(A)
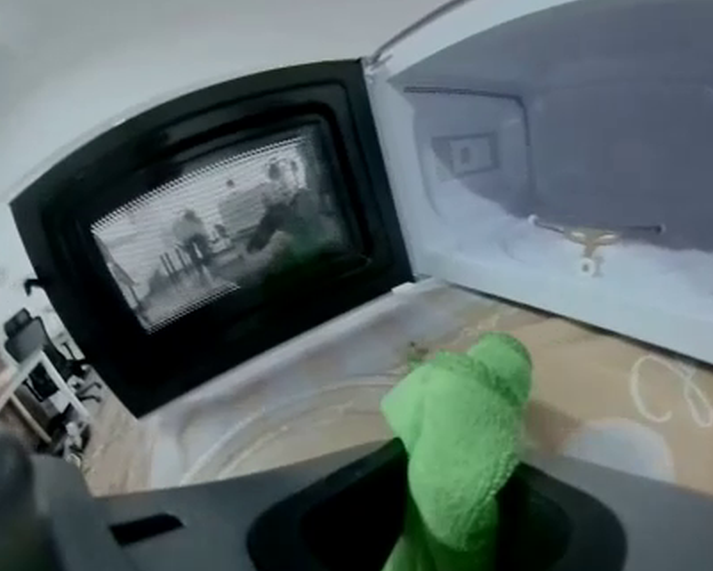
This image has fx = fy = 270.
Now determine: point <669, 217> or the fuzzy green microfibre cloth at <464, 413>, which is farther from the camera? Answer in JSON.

{"result": "point <669, 217>"}

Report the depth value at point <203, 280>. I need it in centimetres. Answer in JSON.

{"result_cm": 24.9}

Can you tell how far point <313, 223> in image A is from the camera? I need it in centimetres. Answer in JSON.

{"result_cm": 26.9}

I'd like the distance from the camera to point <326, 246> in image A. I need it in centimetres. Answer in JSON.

{"result_cm": 27.6}

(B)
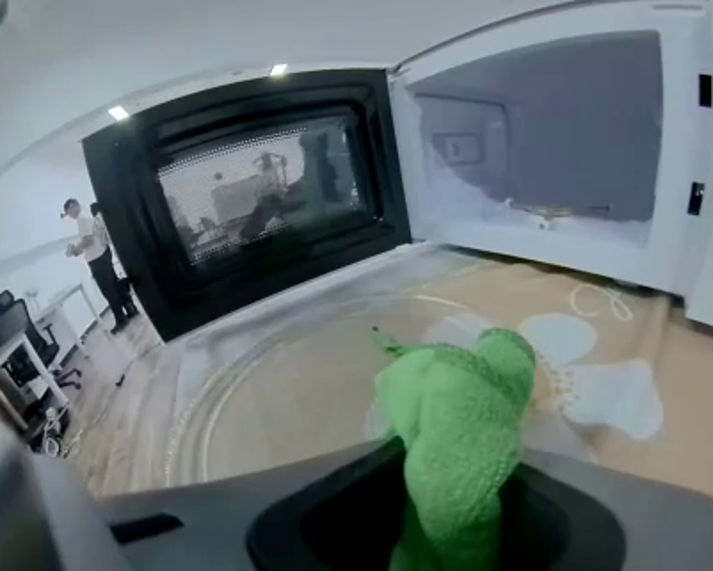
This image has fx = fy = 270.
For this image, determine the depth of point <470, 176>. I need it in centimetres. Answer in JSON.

{"result_cm": 41.3}

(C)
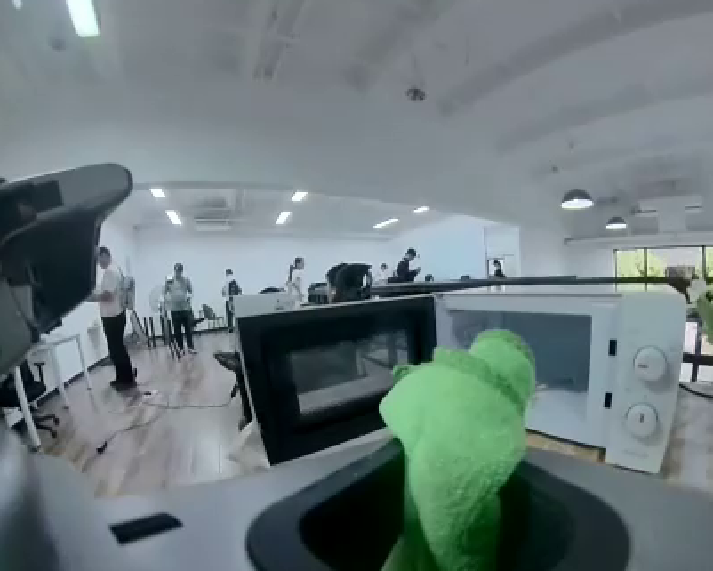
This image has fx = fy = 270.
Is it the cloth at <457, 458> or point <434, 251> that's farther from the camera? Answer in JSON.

{"result": "point <434, 251>"}

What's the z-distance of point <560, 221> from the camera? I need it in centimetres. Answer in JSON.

{"result_cm": 501.8}

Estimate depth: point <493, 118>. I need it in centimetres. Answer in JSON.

{"result_cm": 331.7}

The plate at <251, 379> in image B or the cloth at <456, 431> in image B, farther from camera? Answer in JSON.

{"result": "plate"}

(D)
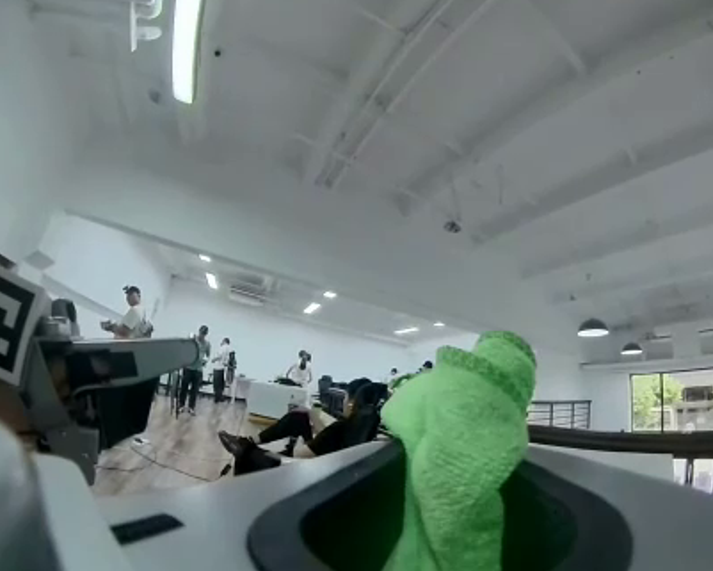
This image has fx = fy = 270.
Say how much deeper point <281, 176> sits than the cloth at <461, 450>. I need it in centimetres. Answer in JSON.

{"result_cm": 336.8}

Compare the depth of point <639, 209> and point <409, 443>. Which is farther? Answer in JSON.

{"result": "point <639, 209>"}

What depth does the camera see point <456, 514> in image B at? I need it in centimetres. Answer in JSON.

{"result_cm": 6.3}

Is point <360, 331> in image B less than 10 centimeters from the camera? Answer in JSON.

{"result": false}

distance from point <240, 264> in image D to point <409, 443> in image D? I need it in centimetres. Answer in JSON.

{"result_cm": 344.3}

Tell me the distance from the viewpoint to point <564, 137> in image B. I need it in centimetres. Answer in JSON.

{"result_cm": 31.8}

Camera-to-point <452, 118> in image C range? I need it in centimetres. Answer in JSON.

{"result_cm": 357.1}

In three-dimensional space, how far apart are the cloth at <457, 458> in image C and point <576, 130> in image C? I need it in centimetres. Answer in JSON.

{"result_cm": 489.2}

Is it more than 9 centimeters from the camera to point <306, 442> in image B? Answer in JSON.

{"result": true}

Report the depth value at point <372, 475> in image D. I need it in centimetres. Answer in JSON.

{"result_cm": 7.3}

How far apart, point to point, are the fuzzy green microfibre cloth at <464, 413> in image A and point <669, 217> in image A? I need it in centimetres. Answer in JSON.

{"result_cm": 34.3}

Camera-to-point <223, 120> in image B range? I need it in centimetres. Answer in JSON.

{"result_cm": 26.0}

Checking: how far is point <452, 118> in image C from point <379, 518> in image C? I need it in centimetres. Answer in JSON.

{"result_cm": 458.2}

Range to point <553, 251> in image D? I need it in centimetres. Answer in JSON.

{"result_cm": 350.0}

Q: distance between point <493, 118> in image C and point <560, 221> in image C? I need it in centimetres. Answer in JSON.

{"result_cm": 340.4}

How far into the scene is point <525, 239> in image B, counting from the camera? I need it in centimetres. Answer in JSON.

{"result_cm": 24.2}

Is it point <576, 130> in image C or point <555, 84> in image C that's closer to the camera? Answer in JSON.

{"result": "point <555, 84> in image C"}

